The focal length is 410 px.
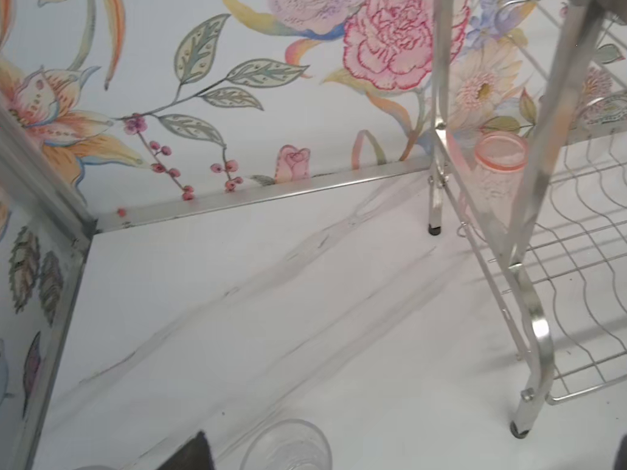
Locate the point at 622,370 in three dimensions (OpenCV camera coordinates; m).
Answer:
(0.300, 0.125, 0.342)

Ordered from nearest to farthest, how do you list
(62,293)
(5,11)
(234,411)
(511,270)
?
(511,270)
(234,411)
(5,11)
(62,293)

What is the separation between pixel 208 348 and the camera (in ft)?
1.49

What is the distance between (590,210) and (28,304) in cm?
66.7

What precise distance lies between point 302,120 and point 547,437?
0.43 m

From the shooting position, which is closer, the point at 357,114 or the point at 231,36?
the point at 231,36

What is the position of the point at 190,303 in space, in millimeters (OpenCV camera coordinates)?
(-124, 68, 492)

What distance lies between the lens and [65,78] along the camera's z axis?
0.49 m

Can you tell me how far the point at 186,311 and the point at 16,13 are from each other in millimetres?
297

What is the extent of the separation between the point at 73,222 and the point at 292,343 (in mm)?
331

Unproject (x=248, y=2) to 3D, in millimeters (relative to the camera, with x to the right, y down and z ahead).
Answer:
(-61, -224, 447)

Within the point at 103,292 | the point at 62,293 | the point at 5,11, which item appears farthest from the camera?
the point at 62,293

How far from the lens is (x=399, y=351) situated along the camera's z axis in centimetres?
40.6

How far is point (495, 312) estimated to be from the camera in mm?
407

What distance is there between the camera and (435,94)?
1.139 feet

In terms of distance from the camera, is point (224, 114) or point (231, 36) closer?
point (231, 36)

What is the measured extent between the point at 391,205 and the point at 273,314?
0.19 meters

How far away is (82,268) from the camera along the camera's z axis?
0.55m

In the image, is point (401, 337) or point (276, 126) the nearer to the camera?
point (401, 337)

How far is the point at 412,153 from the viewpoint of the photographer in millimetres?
597

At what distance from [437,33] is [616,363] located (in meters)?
0.34

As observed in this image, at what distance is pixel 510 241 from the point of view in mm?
251

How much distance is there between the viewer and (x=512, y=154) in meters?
0.37
